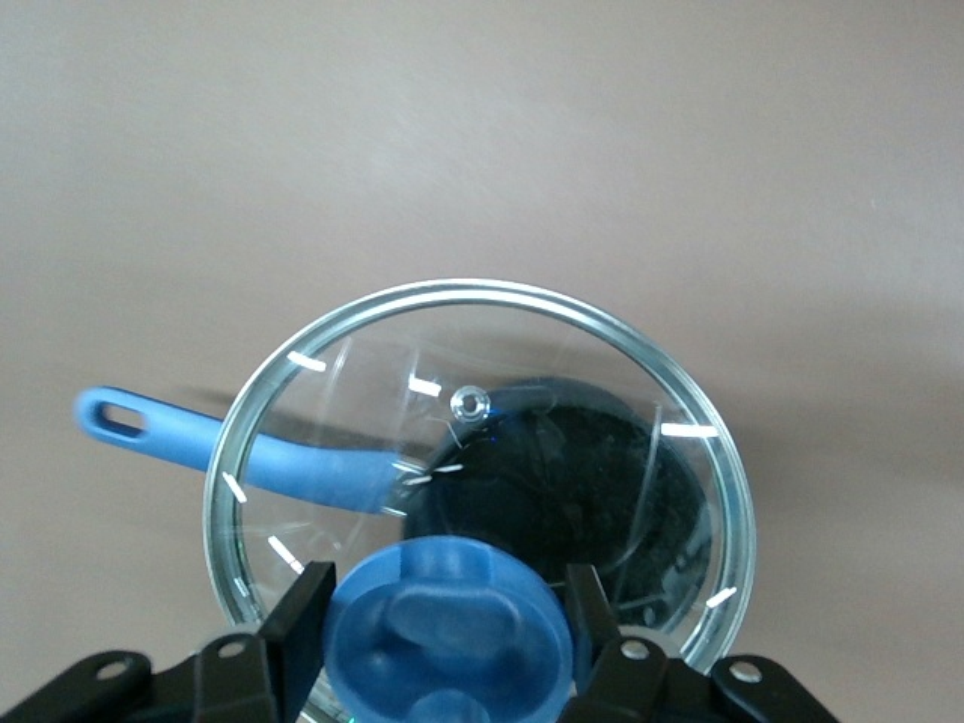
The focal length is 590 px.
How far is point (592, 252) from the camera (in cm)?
36.7
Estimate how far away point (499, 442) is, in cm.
19.1
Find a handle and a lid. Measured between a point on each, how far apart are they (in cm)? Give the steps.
Handle: at (336, 478), depth ≈ 27.4 cm
Lid: at (497, 413), depth ≈ 19.2 cm
Offset in the image plane ≈ 8.3 cm
Depth offset = 27.4 - 19.2 = 8.2 cm
Distance = √(offset in the image plane² + depth offset²) = √(8.3² + 8.2²) = 11.7 cm
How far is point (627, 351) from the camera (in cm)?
18.1
